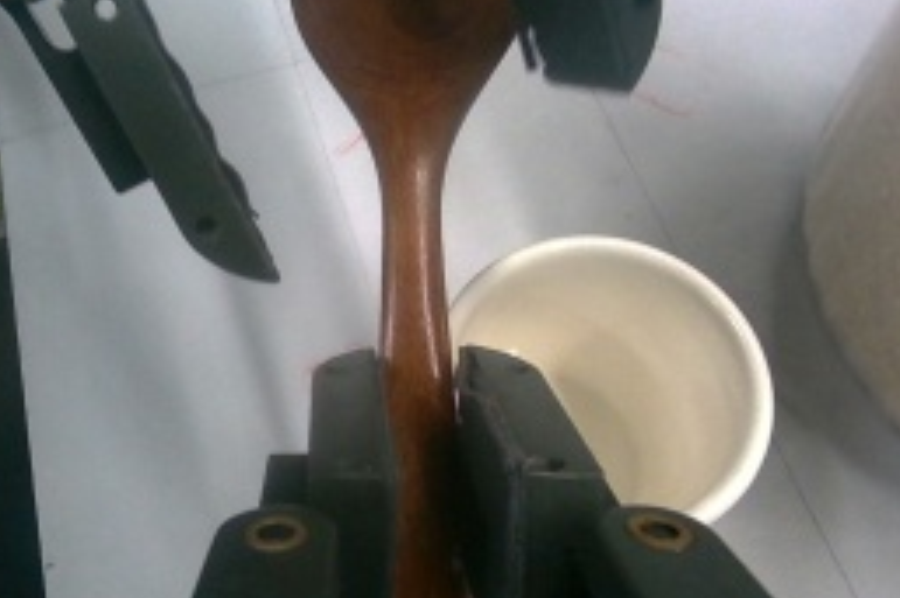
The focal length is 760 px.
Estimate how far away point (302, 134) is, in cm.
25.7
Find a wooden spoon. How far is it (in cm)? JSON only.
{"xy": [400, 12], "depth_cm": 11.3}
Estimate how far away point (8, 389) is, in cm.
31.5
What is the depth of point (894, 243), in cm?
16.4
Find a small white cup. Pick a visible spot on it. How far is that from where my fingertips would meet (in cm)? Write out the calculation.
Where the fingertips would meet: pixel (412, 414), depth ≈ 11.2 cm
Small white cup: pixel (593, 305), depth ≈ 17.3 cm
Ahead = object depth - fingertip depth = 17.3 - 11.2 = 6.1 cm
Right of the fingertips ≈ 4.6 cm
Down from the fingertips ≈ -2.1 cm
Total distance = √(ahead² + right² + down²) = √(6.1² + 4.6² + (-2.1)²) = 7.9 cm
